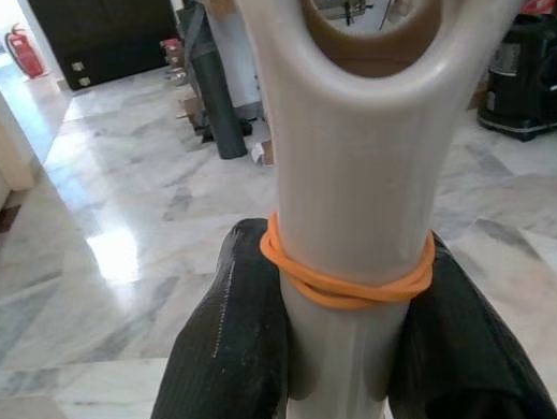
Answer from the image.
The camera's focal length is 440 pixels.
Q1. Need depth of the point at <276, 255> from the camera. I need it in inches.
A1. Roughly 2.5 in

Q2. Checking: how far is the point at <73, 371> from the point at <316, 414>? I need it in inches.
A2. Roughly 49.0 in

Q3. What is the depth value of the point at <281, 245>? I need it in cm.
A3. Roughly 6.3 cm

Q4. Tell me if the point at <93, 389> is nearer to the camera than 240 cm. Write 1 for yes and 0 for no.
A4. 1

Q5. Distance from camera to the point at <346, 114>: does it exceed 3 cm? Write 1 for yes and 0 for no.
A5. 1

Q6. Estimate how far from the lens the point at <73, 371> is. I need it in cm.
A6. Roughly 114.4 cm

